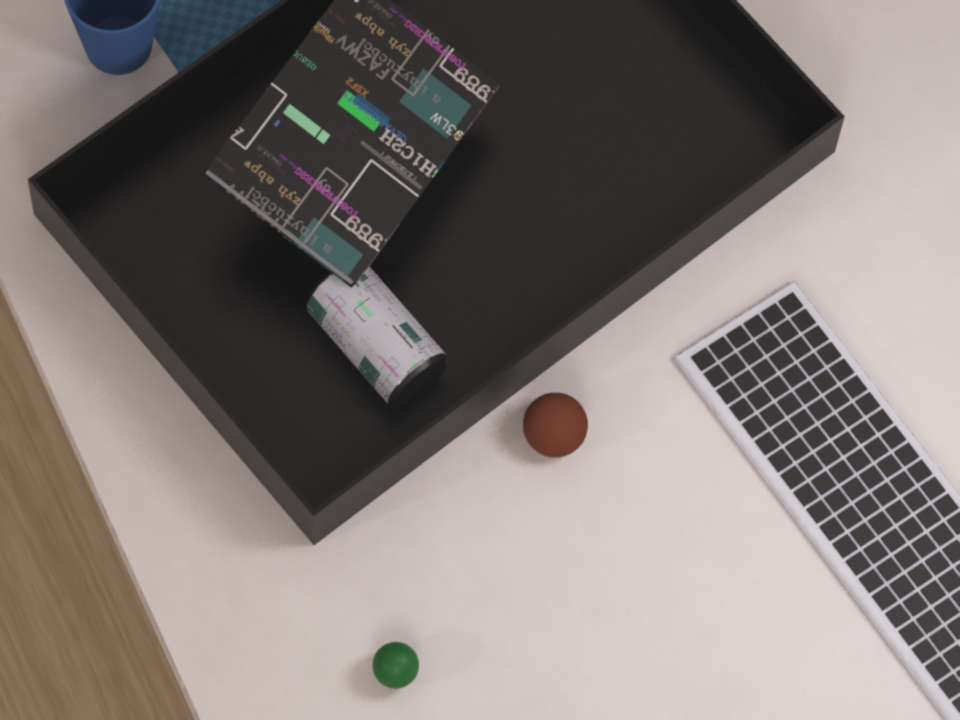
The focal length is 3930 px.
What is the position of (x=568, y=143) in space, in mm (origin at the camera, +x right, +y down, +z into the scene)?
(80, -195, 3532)

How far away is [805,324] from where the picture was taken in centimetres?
345.8

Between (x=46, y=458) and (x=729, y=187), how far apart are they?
0.96 meters

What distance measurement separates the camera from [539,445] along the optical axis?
338.5cm

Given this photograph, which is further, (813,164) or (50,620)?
(50,620)

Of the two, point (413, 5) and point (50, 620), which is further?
point (50, 620)

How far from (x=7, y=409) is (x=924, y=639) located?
1217mm

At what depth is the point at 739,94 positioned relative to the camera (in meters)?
3.56

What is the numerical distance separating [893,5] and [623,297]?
1.322 feet

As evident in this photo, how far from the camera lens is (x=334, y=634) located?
3355 mm

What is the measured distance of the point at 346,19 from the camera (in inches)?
135.88

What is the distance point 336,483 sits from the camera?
340.3cm

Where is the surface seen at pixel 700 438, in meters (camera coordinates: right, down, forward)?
(0.193, 0.069, 3.433)

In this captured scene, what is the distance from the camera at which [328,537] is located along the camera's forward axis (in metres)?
3.39

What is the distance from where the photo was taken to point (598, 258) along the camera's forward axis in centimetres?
349.1

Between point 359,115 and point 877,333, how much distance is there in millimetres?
497

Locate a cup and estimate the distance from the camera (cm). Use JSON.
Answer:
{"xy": [115, 32], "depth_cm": 344.1}

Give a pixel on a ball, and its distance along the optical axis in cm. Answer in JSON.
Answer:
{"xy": [555, 424], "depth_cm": 337.4}

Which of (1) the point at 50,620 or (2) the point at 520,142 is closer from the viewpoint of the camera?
(2) the point at 520,142
